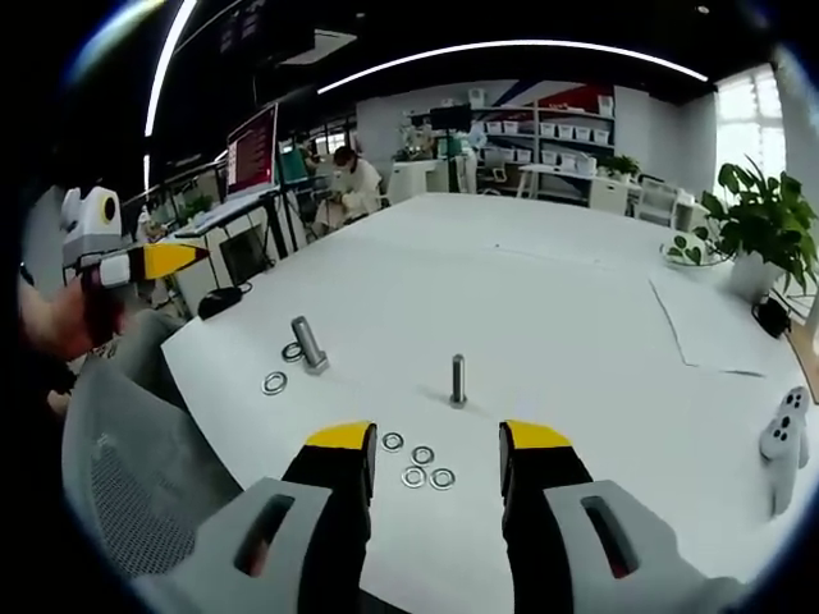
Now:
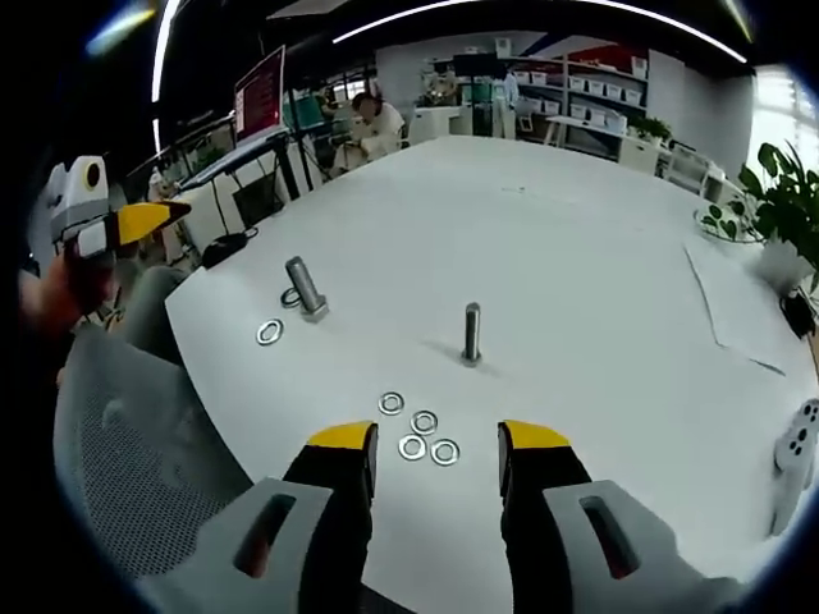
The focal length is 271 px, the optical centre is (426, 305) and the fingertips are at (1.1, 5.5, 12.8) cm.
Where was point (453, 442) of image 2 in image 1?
[449, 471]
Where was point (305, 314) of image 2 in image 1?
[307, 367]
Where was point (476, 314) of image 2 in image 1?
[461, 363]
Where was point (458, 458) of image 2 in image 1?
[454, 483]
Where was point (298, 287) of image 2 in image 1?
[302, 343]
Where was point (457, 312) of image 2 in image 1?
[444, 363]
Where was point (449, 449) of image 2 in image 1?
[446, 477]
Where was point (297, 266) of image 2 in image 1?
[301, 325]
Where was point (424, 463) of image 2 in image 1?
[423, 489]
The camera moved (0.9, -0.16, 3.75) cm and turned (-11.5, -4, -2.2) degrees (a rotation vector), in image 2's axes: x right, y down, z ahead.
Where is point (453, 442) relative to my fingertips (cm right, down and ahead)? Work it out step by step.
Same point in image 1: (449, 471)
Lens distortion: too large to triangulate
Depth by eye ≈ 16.7 cm
Right of the camera ≈ 1.8 cm
Down from the camera ≈ 9.4 cm
Offset = (right, down, depth) − fingertips = (1.8, 9.4, 16.7) − (1.1, 5.5, 12.8) = (0.7, 3.9, 3.9) cm
Would closing now pinch that exact spot? no
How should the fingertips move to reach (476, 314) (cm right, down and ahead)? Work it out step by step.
Same point in image 1: (461, 363)
Lens distortion: small
Without the rotation = (461, 363) rotated by (11.5, 4, 2.2) degrees = (478, 310)
Disparity in y = 310 − 314 = -4 px, too small to triangulate
Depth by eye ≈ 17.3 cm
Right of the camera = (x − centre x) × depth ÷ focal length = (476 − 426) × 17.3 ÷ 271 = 3.2 cm
Down from the camera = (y − centre y) × depth ÷ focal length = (314 − 305) × 17.3 ÷ 271 = 0.6 cm
Offset = (right, down, depth) − fingertips = (3.2, 0.6, 17.3) − (1.1, 5.5, 12.8) = (2.1, -4.9, 4.5) cm
Would closing now pinch that exact spot? no
